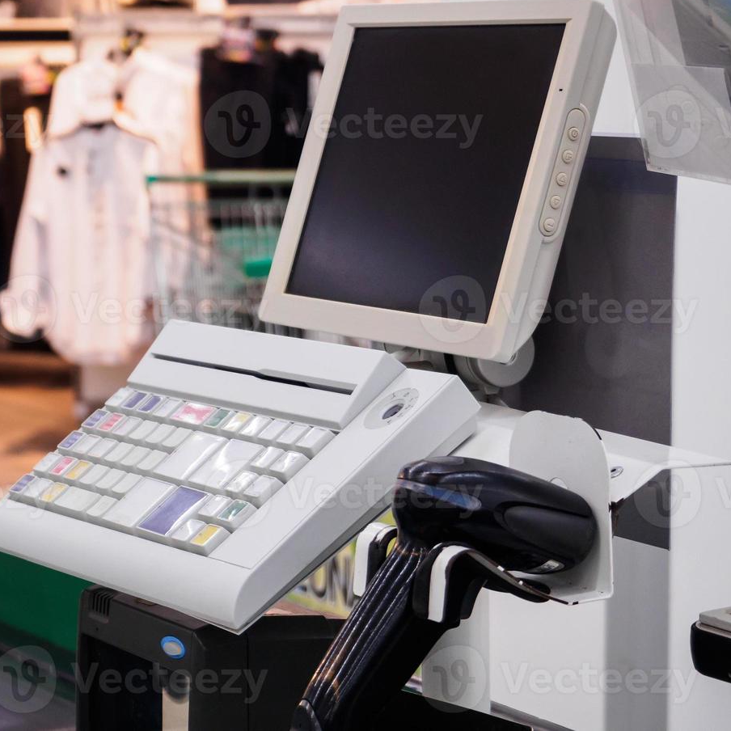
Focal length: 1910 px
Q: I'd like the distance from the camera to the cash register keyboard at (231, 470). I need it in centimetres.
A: Approx. 124.4 centimetres.
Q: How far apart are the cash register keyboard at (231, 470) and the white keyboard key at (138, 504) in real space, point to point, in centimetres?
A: Approx. 6.7 centimetres.
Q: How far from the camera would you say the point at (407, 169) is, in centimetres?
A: Approx. 140.7 centimetres.
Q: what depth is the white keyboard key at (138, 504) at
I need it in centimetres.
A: Approx. 125.7 centimetres.
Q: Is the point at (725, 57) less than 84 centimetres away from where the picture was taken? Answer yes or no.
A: No.
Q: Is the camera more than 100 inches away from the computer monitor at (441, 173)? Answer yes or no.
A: No.
